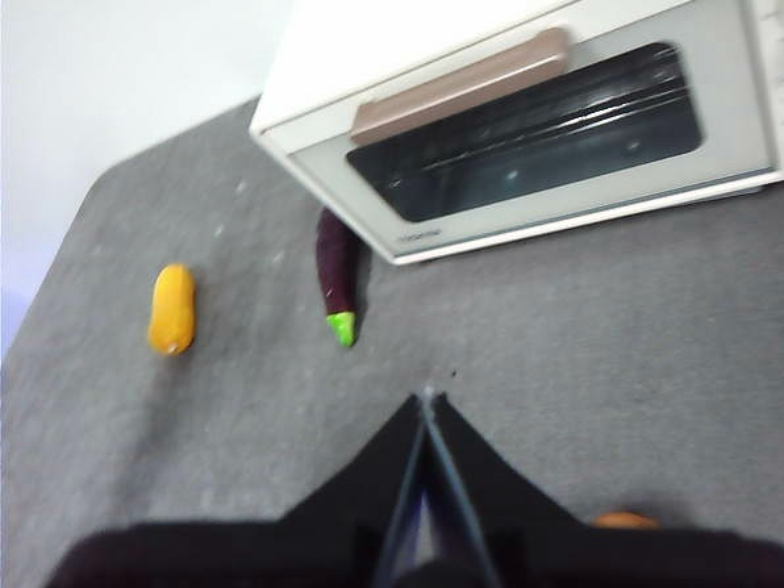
Project the fingertip-to-beige handle near (533, 61) vector onto the approach axis: how long is it? Round it.
Answer: The approach-axis offset between the TCP and the beige handle near (533, 61) is 0.20 meters.
I need to point straight at the beige handle near (533, 61). How much left/right, how much up/down? Round it.
Answer: For the TCP to aim directly at the beige handle near (533, 61), the required in-plane correction is 0.05 meters to the right and 0.07 meters up.
